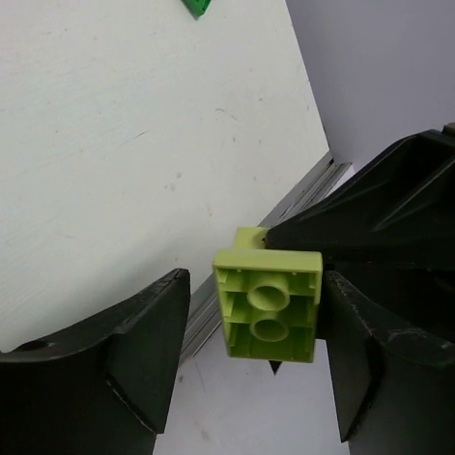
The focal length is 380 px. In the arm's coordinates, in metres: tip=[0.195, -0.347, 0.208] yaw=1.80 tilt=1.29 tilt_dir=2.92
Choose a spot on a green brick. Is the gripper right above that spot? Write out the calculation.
Green brick: at (268, 287)
Going straight down, the gripper lands at: (25, 284)
Gap right in the picture ≈ -0.018 m, after correcting for the viewing angle (in raw pixels, the point is right of the landing spot)
Gap up in the picture ≈ -0.004 m
Picture right, in the arm's axes = (cos(yaw), sin(yaw)) = (cos(1.80), sin(1.80)) = (-0.227, 0.974)
Picture up, in the arm's axes = (-sin(yaw), cos(yaw)) = (-0.974, -0.227)
Move = gap right · picture right + gap up · picture up = -0.018 · (-0.227, 0.974) + (-0.004) · (-0.974, -0.227) = (0.008, -0.017) m
Goal = tip + move = (0.195, -0.347) + (0.008, -0.017) = (0.203, -0.364) m
Length of the move = √(0.008² + (-0.017)²) = 0.019 m
Lined up (within 0.02 m)? 0.019 < 0.02, so yes
